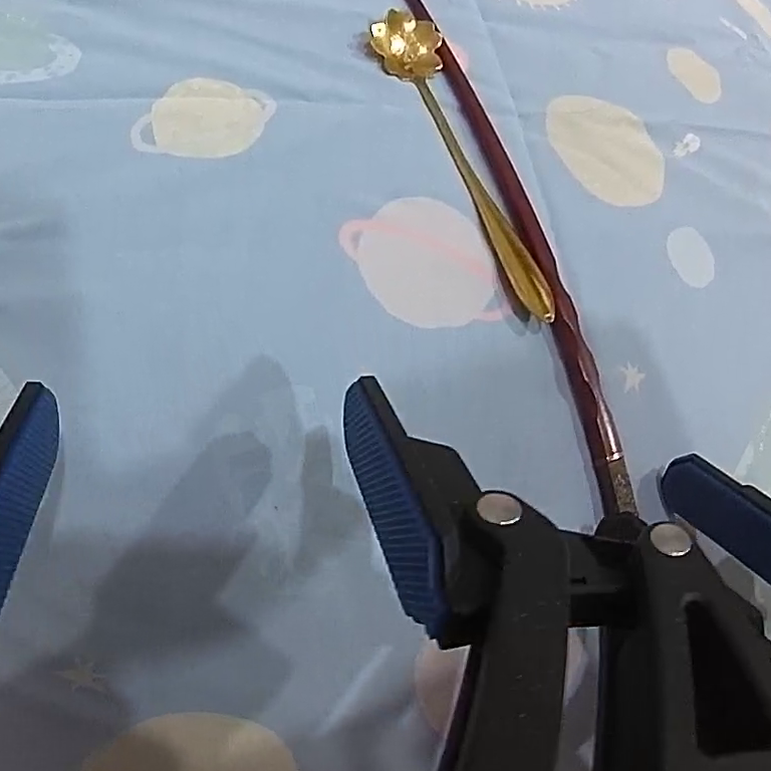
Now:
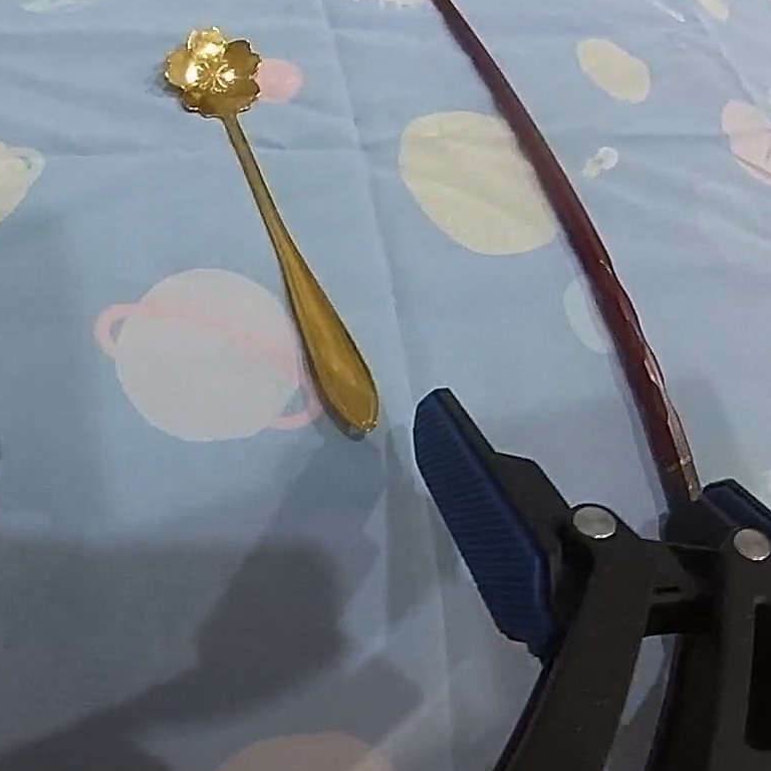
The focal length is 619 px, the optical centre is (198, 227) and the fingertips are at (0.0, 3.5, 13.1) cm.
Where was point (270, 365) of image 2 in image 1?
[472, 274]
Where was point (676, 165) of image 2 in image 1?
[742, 155]
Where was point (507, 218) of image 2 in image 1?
[625, 180]
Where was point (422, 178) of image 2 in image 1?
[563, 144]
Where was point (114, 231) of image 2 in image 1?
[343, 163]
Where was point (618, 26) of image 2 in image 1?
[697, 39]
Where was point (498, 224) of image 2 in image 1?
[619, 184]
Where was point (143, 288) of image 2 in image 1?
[373, 208]
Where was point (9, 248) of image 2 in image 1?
[252, 171]
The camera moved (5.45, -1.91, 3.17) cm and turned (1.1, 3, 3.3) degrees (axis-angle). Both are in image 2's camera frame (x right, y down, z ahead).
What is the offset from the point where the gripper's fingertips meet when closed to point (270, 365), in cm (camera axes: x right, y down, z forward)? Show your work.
In image 1: (472, 274)
Lens distortion: too large to triangulate
Depth by eye: about 13.7 cm
Right of the camera = (x - centre x) * depth / focal length = (270 - 198) * 13.7 / 619 = 1.6 cm
Down from the camera = (y - centre y) * depth / focal length = (365 - 227) * 13.7 / 619 = 3.1 cm
Offset = (right, down, depth) - fingertips = (1.6, 3.1, 13.7) - (0.0, 3.5, 13.1) = (1.6, -0.4, 0.6) cm
Between the fingers? maybe
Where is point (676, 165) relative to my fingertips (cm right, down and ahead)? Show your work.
In image 1: (742, 155)
Lens distortion: too large to triangulate
Depth by eye: about 17.0 cm
Right of the camera: about 16.9 cm
Down from the camera: about -2.2 cm
Offset = (right, down, depth) - fingertips = (16.9, -2.2, 17.0) - (0.0, 3.5, 13.1) = (16.9, -5.7, 3.9) cm
Between the fingers? no
